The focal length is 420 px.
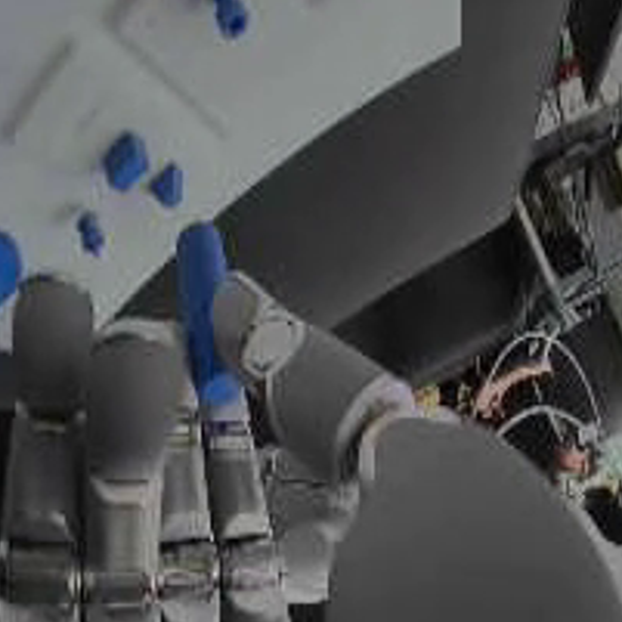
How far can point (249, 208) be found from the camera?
0.36m

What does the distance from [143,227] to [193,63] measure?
0.12 metres

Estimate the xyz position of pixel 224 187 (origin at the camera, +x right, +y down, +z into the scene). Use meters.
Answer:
(-0.062, -0.075, 0.310)

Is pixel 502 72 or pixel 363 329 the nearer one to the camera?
pixel 502 72

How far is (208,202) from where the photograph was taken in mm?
316

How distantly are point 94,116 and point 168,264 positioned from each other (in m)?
0.17

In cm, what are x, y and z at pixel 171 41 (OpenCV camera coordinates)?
(-6.3, -10.7, 18.8)

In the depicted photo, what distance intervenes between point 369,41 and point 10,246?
0.23 m

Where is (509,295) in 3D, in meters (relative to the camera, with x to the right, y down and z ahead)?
(0.695, -0.075, 1.417)

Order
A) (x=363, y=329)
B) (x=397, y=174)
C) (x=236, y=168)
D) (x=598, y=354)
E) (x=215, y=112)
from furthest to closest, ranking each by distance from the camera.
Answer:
(x=363, y=329), (x=598, y=354), (x=397, y=174), (x=236, y=168), (x=215, y=112)

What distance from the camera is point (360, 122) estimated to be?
1.056 feet

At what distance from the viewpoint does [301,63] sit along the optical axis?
242 mm

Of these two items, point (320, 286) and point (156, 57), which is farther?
point (320, 286)

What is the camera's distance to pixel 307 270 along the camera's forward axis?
523 millimetres

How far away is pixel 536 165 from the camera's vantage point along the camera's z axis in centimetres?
121.9

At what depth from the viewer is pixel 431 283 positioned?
1.52 m

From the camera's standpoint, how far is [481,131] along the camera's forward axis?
1.317ft

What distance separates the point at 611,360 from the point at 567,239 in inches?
14.53

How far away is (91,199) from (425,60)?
23.2 centimetres

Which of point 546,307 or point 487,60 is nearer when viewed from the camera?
point 487,60

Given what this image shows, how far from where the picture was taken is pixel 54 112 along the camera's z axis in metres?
0.18

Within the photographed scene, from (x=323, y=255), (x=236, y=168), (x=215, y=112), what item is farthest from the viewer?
(x=323, y=255)

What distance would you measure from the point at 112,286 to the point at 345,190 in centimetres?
21.8
